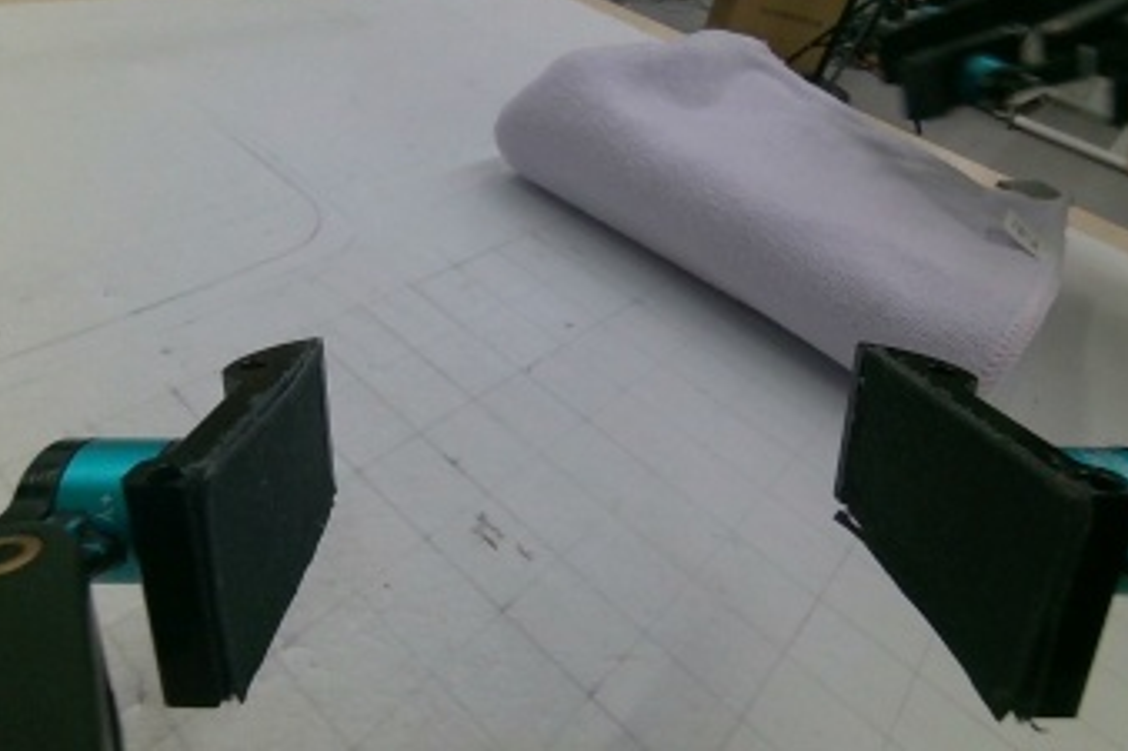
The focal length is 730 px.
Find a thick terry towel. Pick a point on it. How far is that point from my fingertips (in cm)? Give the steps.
Where the fingertips would meet: pixel (576, 398), depth: about 11.4 cm
Thick terry towel: pixel (886, 255), depth: about 21.8 cm
Ahead = object depth - fingertip depth = 21.8 - 11.4 = 10.4 cm
Right of the fingertips: about 10.3 cm
Down from the fingertips: about -3.6 cm
Total distance = sqrt(ahead^2 + right^2 + down^2) = sqrt(10.4^2 + 10.3^2 + (-3.6)^2) = 15.1 cm
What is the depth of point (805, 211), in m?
0.229
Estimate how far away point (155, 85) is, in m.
0.299
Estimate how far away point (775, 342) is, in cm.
24.6
